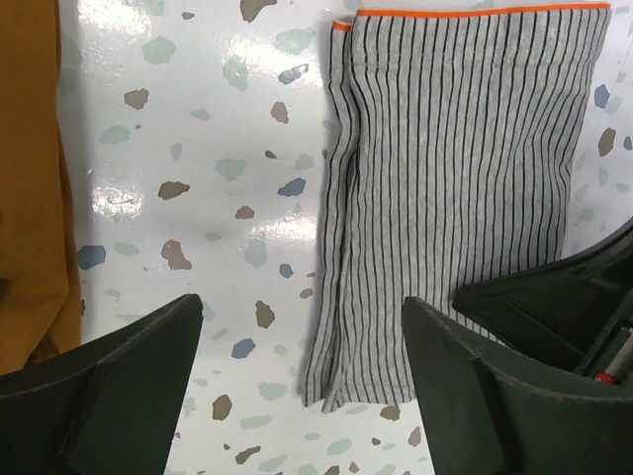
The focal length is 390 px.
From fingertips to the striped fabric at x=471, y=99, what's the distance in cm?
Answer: The striped fabric at x=471, y=99 is located 15.3 centimeters from the end effector's fingertips.
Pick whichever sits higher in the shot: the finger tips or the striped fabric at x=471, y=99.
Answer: The striped fabric at x=471, y=99 is higher in the shot.
